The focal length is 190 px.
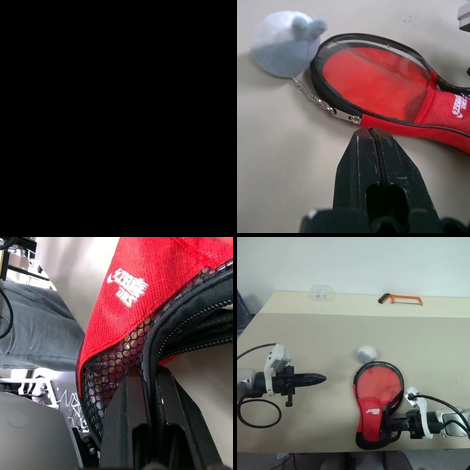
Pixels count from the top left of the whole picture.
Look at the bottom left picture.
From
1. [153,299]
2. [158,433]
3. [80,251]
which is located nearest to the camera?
[158,433]

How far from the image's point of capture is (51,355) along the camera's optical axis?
0.661 metres

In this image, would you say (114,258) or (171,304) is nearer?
(171,304)

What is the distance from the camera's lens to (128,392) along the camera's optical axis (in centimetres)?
6.9

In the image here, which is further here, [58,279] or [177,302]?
[58,279]

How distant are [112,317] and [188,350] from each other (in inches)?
1.68

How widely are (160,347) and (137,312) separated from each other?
2.1 centimetres

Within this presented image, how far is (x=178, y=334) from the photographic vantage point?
0.286 ft

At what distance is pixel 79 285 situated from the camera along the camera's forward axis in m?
0.256

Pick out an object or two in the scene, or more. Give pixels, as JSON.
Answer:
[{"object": "mesh pocket", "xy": [119, 368]}]

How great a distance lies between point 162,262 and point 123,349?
48 millimetres

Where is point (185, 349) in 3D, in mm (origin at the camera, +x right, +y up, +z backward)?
(33, 2, -92)

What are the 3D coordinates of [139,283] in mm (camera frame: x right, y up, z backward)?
(13, 38, -103)

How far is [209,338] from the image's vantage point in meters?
0.086

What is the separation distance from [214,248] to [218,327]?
0.038 metres

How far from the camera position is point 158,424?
0.064 meters

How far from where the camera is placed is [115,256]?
0.123 metres

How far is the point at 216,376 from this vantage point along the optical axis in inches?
4.20
